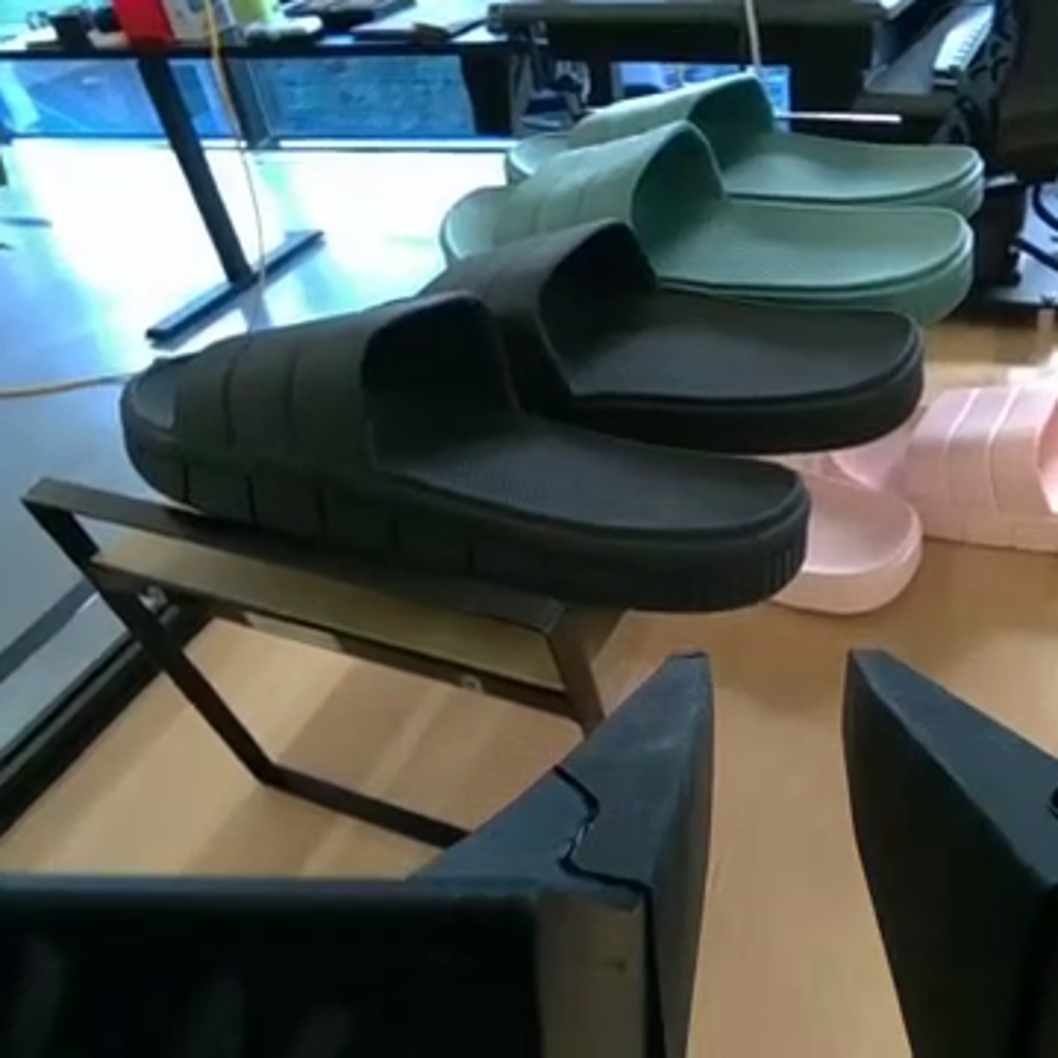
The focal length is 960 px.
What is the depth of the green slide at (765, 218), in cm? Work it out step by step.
True size ≈ 20.9 cm
Edge pixels: (518, 185), (970, 246)
Size in the image = sqrt((970 - 518)^2 + (246 - 185)^2) = 456 px
Distance from the camera = focal length * true size / size in the image = 960 * 20.9 / 456 = 44.0 cm
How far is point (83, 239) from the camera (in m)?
3.573
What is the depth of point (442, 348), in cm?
30.6
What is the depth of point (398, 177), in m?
3.614
